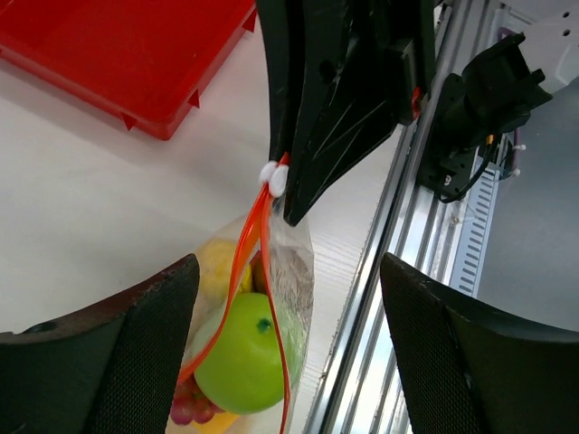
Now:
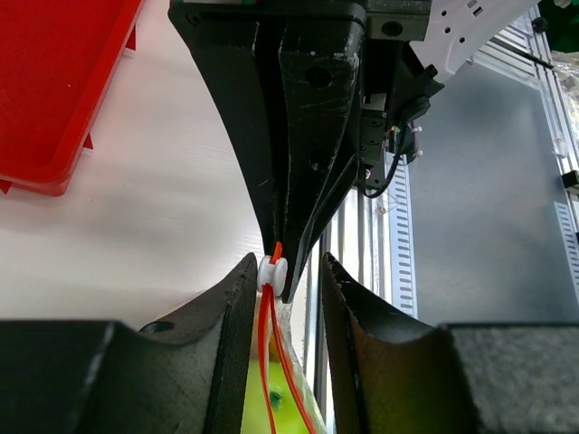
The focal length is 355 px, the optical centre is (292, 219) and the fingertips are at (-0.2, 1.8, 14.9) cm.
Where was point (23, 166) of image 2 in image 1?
[142, 106]
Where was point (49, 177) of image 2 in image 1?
[159, 117]
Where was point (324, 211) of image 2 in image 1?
[349, 152]
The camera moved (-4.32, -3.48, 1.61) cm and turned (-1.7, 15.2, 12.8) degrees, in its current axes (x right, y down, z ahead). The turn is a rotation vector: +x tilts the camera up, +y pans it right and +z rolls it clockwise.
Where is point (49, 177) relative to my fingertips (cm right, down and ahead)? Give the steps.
Match in image 1: (159, 117)
Lens distortion: small
Without the rotation = (159, 117) rotated by (1.7, -15.2, -12.8) degrees = (10, 137)
Shift in y = 137 - 177 = -40 px
Pixels from centre = 137 - 219 = -82 px
Depth = (focal length * move down - pixels from centre * move ahead) / shift = (355 * (-3.48) - (-82) * 1.61) / (-40) = (-1235.4 - (-132.02)) / (-40) = -1103.38 / (-40) = 27.6 cm
Right of the camera ~ -19.2 cm
Down from the camera ~ -3.3 cm
Offset = (right, down, depth) - fingertips = (-19.2, -3.3, 27.6) - (-0.2, 1.8, 14.9) = (-19.0, -5.1, 12.7) cm
Between the fingers? no
